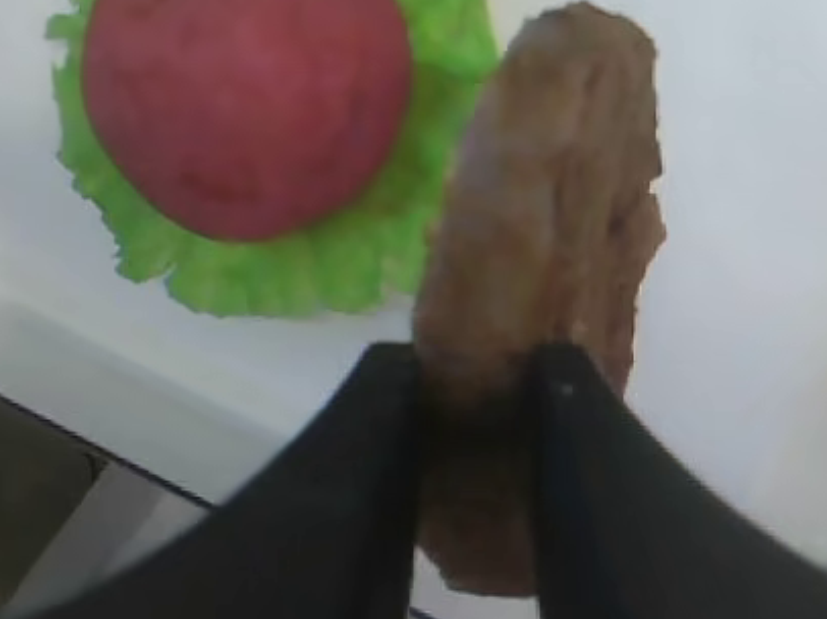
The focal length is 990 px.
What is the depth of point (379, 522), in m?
0.082
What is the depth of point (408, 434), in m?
0.102
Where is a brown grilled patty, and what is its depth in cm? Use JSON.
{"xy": [542, 249], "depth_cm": 11.6}
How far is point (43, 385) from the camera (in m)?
0.289
